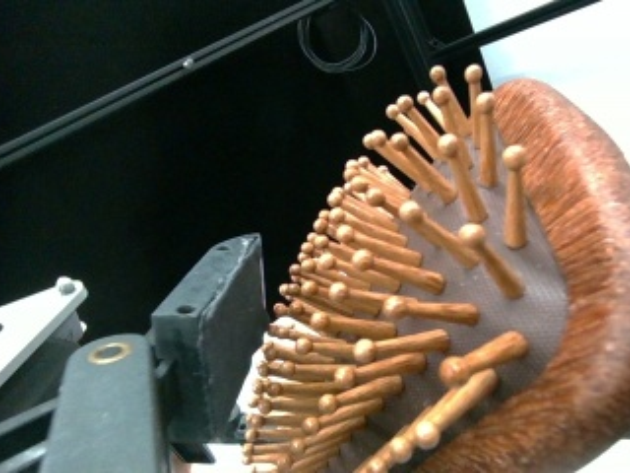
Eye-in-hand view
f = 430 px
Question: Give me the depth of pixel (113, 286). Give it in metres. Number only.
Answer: 1.256

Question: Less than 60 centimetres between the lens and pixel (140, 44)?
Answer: no

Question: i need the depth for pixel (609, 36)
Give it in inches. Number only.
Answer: 46.9

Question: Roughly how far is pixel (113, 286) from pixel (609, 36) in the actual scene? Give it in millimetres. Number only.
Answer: 1621

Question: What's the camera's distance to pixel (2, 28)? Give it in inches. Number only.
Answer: 41.9

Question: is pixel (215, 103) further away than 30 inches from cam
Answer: yes

